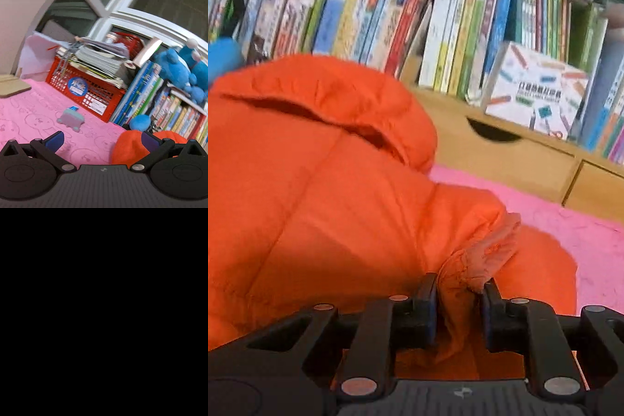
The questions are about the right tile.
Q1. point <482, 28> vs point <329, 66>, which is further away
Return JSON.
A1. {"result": "point <482, 28>"}

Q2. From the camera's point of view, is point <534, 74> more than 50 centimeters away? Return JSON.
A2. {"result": false}

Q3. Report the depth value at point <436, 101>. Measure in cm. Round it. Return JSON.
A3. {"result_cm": 40}

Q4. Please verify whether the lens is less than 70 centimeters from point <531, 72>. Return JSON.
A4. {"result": true}

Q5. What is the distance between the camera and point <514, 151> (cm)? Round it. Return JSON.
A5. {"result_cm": 40}

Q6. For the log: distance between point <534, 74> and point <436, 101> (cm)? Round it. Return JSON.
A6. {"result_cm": 12}

